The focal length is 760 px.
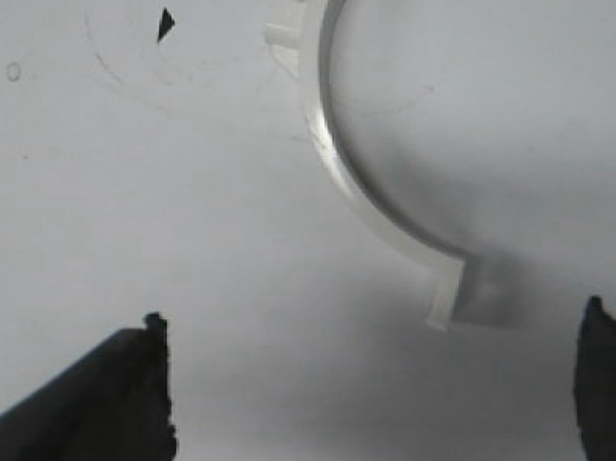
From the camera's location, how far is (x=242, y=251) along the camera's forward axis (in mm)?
244

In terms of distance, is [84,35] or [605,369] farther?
[84,35]

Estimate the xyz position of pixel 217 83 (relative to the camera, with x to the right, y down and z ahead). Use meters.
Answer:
(-0.029, -0.047, 0.244)

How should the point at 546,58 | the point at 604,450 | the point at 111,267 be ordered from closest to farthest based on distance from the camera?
1. the point at 604,450
2. the point at 546,58
3. the point at 111,267

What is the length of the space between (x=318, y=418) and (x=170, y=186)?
0.087m

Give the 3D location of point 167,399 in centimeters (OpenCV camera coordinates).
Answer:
(-2.1, 2.5, 11.6)

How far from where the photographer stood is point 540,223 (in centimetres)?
22.7

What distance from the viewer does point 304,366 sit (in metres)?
0.241

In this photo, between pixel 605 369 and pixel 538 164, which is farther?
pixel 538 164

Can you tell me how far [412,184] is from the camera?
0.234 metres

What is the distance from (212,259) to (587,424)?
14.9 cm

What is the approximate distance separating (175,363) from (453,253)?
0.094 m

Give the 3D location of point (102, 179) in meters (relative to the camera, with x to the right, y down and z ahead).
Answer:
(-0.066, -0.016, 0.251)

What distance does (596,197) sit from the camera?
0.736 feet

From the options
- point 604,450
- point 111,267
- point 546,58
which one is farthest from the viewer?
point 111,267

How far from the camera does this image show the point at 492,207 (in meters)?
0.230

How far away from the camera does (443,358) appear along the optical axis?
0.766ft

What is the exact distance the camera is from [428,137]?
23.3 centimetres

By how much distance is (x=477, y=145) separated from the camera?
23.0cm

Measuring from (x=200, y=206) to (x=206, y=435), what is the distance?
72 millimetres

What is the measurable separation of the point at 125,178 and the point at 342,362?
0.090 meters

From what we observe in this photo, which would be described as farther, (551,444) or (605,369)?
(551,444)
